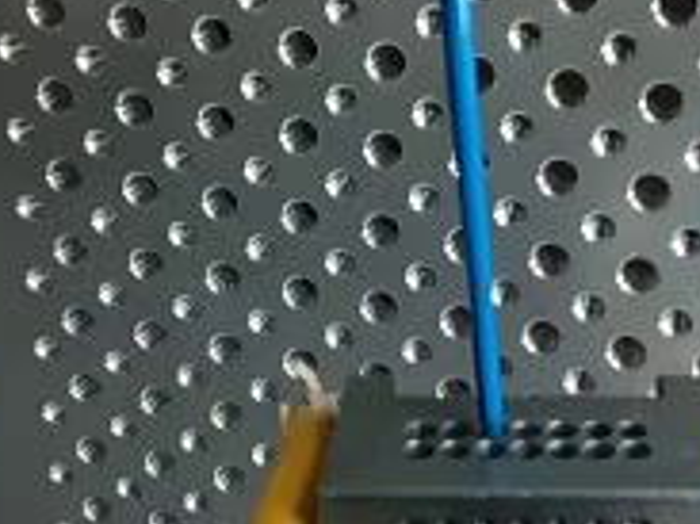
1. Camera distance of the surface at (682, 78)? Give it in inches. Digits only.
9
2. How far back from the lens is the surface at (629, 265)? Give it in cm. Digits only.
25
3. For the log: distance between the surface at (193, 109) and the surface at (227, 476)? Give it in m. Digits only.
0.10
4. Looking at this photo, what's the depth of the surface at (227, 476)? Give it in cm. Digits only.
32
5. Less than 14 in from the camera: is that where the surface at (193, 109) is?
Yep.
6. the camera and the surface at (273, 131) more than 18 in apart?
Nope.
